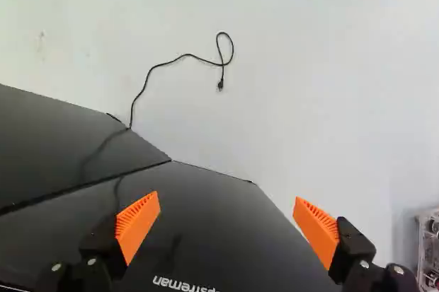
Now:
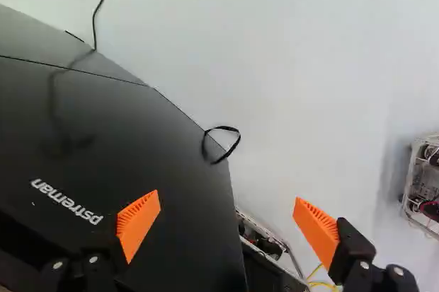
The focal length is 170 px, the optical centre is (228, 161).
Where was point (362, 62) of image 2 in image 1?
[360, 144]
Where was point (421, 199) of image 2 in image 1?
[436, 274]
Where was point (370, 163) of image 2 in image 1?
[380, 235]
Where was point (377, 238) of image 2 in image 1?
out of view
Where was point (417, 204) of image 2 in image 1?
[432, 280]
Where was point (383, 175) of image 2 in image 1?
[394, 247]
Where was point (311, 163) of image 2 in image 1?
hidden
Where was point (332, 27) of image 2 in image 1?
[331, 117]
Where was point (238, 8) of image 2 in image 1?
[252, 103]
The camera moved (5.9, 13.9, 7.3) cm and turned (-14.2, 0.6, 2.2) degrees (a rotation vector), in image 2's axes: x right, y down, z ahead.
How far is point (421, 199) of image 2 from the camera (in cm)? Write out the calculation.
In image 1: (436, 274)
Lens distortion: too large to triangulate
Depth ≈ 95.7 cm
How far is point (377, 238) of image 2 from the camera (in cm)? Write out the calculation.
In image 1: out of view, so can't triangulate
Depth ≈ 124.6 cm
